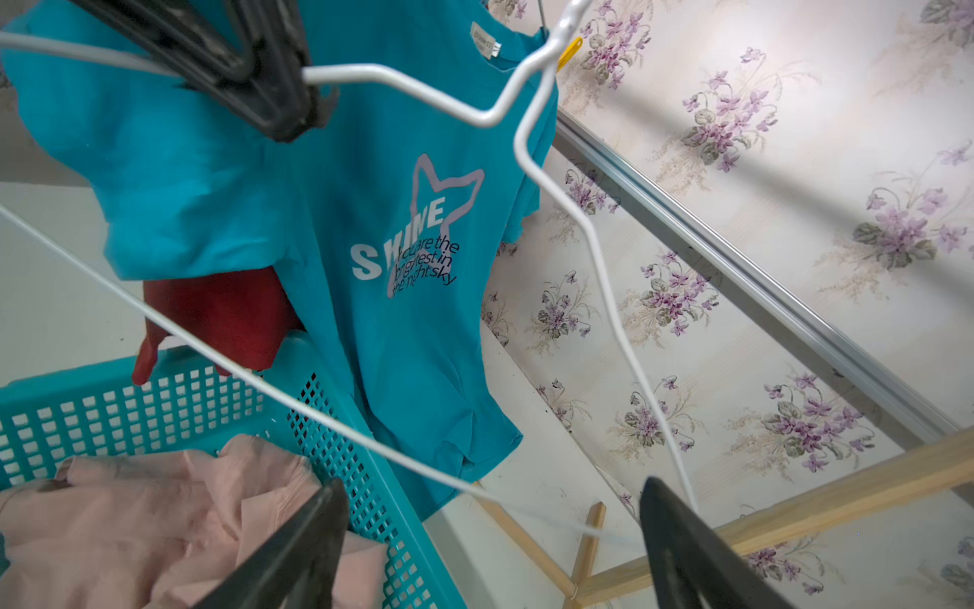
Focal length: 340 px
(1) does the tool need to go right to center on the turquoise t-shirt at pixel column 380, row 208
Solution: no
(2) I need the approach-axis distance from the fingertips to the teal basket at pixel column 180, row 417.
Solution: 7.0 inches
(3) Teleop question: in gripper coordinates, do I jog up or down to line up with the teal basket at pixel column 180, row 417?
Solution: down
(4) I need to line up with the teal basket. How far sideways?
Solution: 11.6 inches to the left
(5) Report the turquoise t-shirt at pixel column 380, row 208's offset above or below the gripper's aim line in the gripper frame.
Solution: 1.0 inches up
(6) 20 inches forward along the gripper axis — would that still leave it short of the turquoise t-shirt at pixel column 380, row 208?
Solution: no
